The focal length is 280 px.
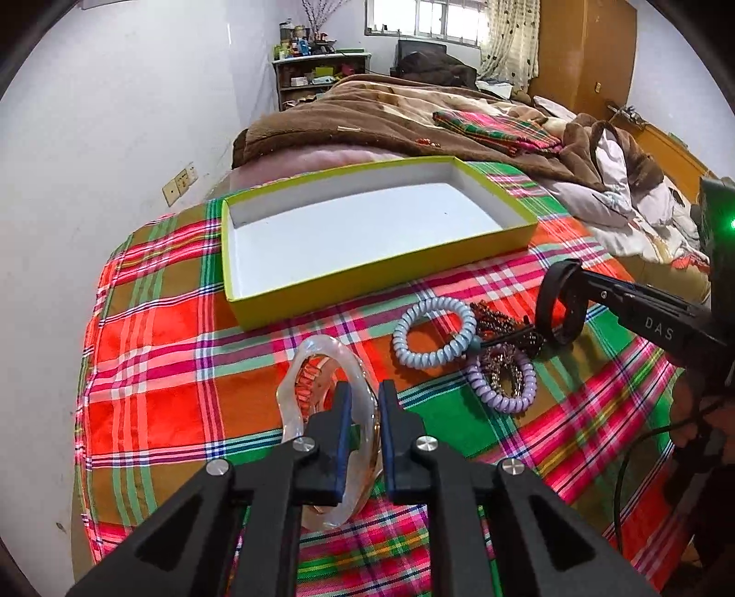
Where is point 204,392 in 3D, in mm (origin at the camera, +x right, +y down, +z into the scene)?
(-102, 49, 156)

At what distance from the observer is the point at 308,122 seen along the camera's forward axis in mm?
419

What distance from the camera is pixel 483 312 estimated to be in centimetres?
16.7

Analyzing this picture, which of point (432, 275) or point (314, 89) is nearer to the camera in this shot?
point (432, 275)

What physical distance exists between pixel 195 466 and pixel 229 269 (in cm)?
13.7

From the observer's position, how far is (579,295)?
0.538 ft

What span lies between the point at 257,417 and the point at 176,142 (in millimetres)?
1230

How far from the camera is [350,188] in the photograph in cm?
28.8

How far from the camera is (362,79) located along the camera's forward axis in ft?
4.00

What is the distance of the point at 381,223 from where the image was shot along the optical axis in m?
0.26

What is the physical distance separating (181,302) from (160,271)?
0.06 metres

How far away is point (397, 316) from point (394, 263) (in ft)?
0.12

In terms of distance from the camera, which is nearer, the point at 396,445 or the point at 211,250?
the point at 396,445

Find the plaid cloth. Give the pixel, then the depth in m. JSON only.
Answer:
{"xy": [151, 349], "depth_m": 0.171}

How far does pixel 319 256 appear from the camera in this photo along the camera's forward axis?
23.2 centimetres

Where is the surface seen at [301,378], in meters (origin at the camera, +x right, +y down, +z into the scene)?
(-0.030, 0.030, 0.132)

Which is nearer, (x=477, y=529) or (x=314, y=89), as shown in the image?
(x=477, y=529)

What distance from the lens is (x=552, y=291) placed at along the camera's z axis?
0.16 m
